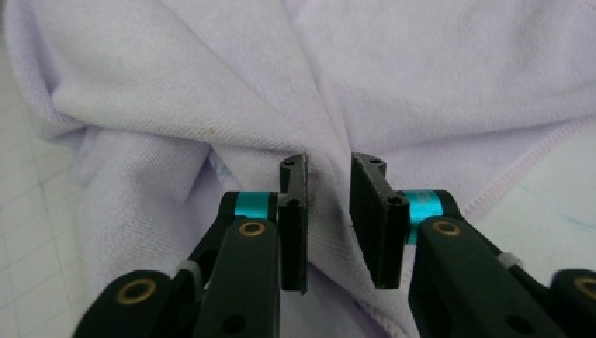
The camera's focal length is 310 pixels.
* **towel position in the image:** (x=392, y=78)
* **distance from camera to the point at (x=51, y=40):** 15 centimeters
